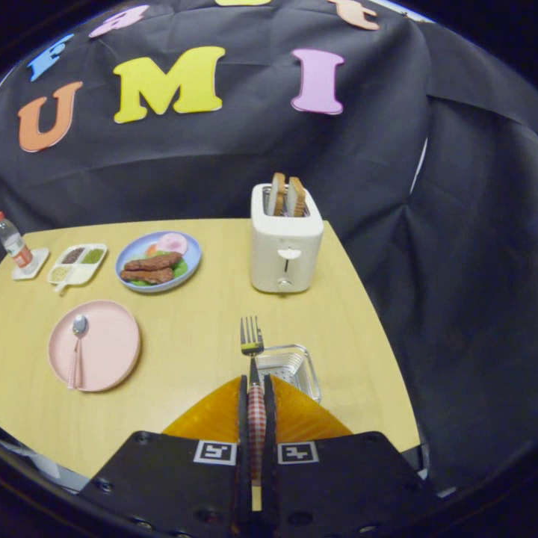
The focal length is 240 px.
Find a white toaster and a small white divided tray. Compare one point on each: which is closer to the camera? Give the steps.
White toaster: at (286, 236), depth: about 38.4 cm
Small white divided tray: at (84, 270), depth: about 48.2 cm
Compare the depths: 38.4 < 48.2
Closer to the camera: white toaster
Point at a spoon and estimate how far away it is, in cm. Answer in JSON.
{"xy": [81, 323], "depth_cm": 36.4}
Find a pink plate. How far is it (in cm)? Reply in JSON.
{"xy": [110, 338], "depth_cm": 36.2}
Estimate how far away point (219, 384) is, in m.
0.33
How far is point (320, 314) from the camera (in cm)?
46.0
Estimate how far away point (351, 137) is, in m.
0.66
